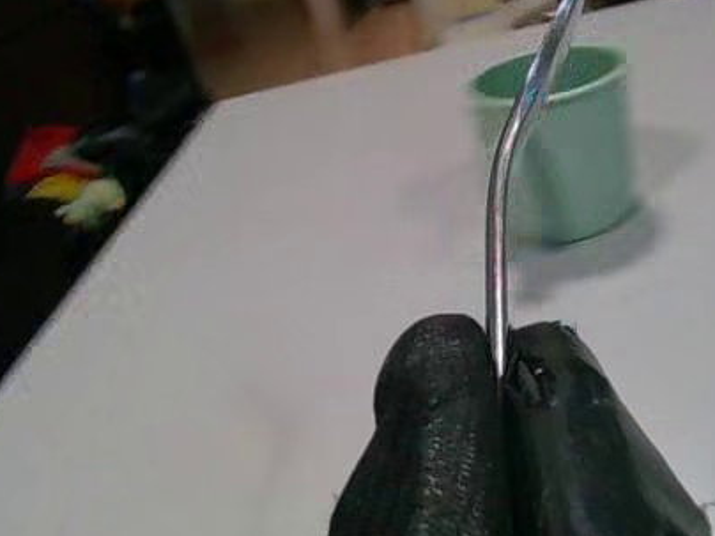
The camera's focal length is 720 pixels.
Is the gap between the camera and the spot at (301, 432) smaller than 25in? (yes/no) Yes
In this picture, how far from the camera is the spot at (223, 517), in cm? Looking through the camera, the spot at (223, 517) is about 27.5cm away.
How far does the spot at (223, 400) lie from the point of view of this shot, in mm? Measured from the camera, the spot at (223, 400) is 336mm away.
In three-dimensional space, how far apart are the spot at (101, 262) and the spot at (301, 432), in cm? The straight-line distance between the spot at (101, 262) and the spot at (301, 432) is 27.5cm.
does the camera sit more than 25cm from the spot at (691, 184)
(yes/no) Yes
